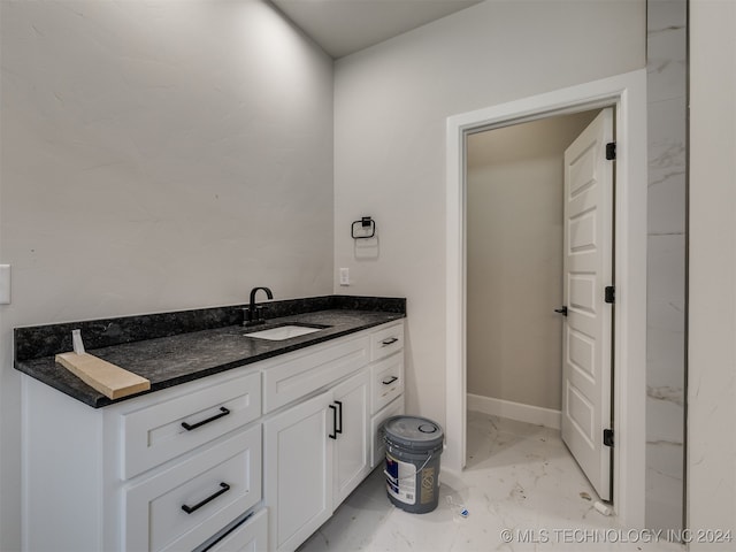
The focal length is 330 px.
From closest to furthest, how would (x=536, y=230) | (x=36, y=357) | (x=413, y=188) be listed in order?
(x=36, y=357), (x=413, y=188), (x=536, y=230)

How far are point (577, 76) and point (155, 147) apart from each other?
2.04 meters

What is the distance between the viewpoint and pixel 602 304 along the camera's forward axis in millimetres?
1730

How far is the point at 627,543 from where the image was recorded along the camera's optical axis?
1.47m

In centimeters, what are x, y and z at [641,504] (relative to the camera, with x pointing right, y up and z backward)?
(127, -106, -153)

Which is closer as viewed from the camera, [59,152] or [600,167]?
[59,152]

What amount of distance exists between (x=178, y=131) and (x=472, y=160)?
2.21 m

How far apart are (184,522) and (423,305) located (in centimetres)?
155

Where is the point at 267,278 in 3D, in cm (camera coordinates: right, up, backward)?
(-59, -2, -192)

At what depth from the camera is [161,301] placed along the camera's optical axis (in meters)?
1.41

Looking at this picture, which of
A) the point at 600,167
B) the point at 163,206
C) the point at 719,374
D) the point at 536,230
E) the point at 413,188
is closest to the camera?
the point at 719,374

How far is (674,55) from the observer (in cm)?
144

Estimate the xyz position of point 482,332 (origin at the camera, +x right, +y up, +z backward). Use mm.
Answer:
(976, -486, -2811)

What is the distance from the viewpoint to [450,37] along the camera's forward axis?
2014 mm

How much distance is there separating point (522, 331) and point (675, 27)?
6.41 feet

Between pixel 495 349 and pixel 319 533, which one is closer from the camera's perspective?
pixel 319 533

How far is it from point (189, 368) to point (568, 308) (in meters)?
2.25

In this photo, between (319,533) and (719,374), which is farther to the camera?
(319,533)

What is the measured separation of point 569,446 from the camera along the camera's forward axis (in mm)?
2174

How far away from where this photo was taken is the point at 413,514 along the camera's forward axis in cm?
163

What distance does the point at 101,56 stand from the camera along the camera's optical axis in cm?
122

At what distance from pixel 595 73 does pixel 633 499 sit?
2062 mm

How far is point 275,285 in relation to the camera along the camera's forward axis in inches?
77.7
